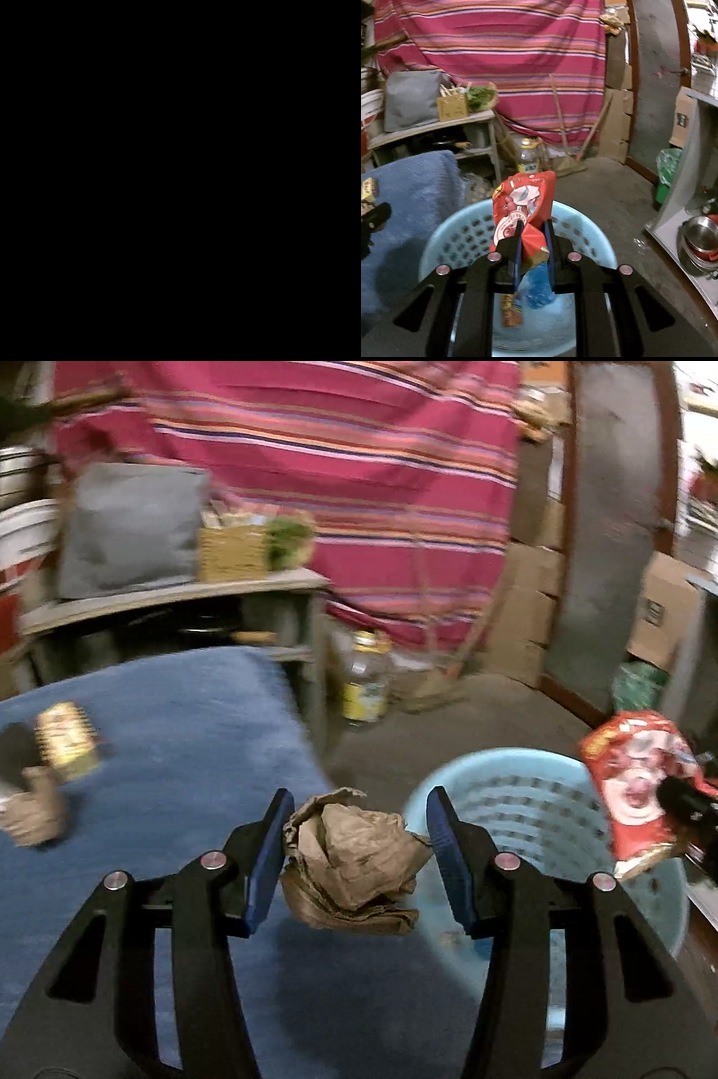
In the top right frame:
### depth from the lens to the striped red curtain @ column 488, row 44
83.0cm

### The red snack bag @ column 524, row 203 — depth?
12.7cm

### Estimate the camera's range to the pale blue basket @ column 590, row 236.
22.8cm

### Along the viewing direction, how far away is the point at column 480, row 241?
27.6cm

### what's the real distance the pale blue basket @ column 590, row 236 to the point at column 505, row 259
18.4cm

